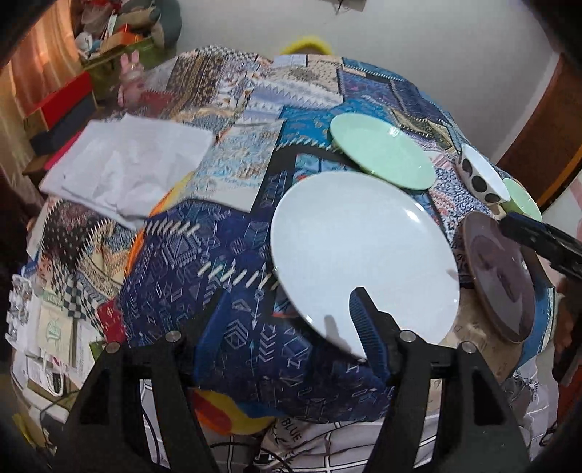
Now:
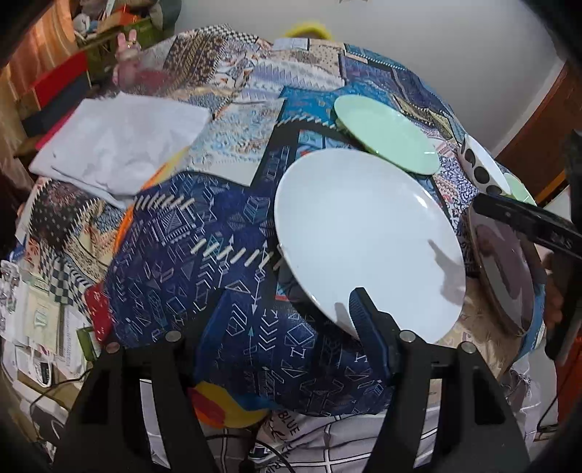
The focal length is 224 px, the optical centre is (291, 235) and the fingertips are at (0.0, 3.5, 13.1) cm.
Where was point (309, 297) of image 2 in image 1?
[302, 315]
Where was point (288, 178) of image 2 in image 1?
[284, 203]
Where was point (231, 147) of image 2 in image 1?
[232, 172]
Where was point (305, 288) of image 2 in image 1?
[297, 307]
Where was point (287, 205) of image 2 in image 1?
[282, 228]
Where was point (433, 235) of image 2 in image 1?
[427, 250]
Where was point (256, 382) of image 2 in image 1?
[258, 391]
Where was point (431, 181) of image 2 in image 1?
[427, 195]
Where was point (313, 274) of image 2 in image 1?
[307, 292]
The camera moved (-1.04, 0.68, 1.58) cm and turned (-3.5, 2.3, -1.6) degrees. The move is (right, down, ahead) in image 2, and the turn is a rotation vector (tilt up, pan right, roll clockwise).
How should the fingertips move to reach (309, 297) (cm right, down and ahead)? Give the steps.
Match in image 1: (302, 315)
Lens distortion: small
With the camera's turn undone = (302, 315) rotated by (3.5, -2.3, 1.6) degrees = (291, 300)
Shift in x = 291 - 309 = -18 px
Pixels from centre = 291 - 291 = 0 px
Depth = (focal length × move right - pixels from centre × move ahead) / shift = (224 × (-1.04) - 0 × 1.58) / (-18) = (-232.96 - 0) / (-18) = -232.96 / (-18) = 12.9 cm
Right of the camera = (x - centre x) × depth / focal length = (309 - 291) × 12.9 / 224 = 1.0 cm
Down from the camera = (y - centre y) × depth / focal length = (297 - 235) × 12.9 / 224 = 3.6 cm
From the fingertips = (right, down, depth) - fingertips = (1.0, 3.6, 12.9) - (0.0, 3.5, 13.1) = (1.0, 0.1, -0.2) cm
Between the fingers? yes
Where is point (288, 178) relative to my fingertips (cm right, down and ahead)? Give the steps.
Match in image 1: (284, 203)
Lens distortion: small
With the camera's turn undone = (284, 203) rotated by (3.5, -2.3, 1.6) degrees = (276, 189)
Shift in x = 276 - 288 = -12 px
Pixels from centre = 276 - 291 = -15 px
Depth = (focal length × move right - pixels from centre × move ahead) / shift = (224 × (-1.04) - (-15) × 1.58) / (-12) = (-232.96 - (-23.7)) / (-12) = -209.26 / (-12) = 17.4 cm
Right of the camera = (x - centre x) × depth / focal length = (288 - 291) × 17.4 / 224 = -0.2 cm
Down from the camera = (y - centre y) × depth / focal length = (178 - 235) × 17.4 / 224 = -4.4 cm
From the fingertips = (right, down, depth) - fingertips = (-0.2, -4.4, 17.4) - (0.0, 3.5, 13.1) = (-0.2, -7.9, 4.3) cm
Between the fingers? no
